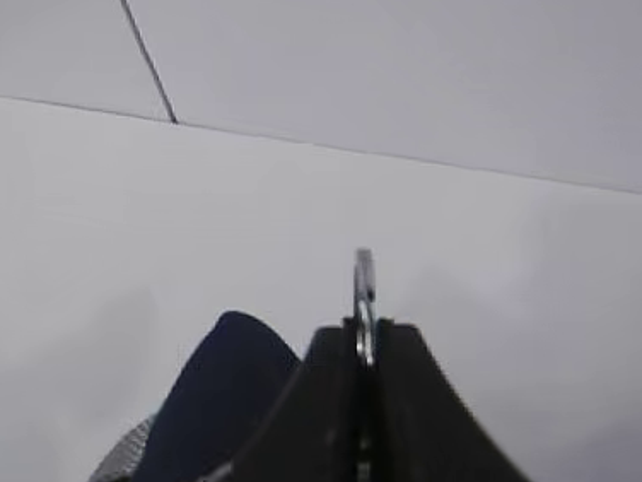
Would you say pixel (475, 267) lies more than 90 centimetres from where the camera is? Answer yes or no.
no
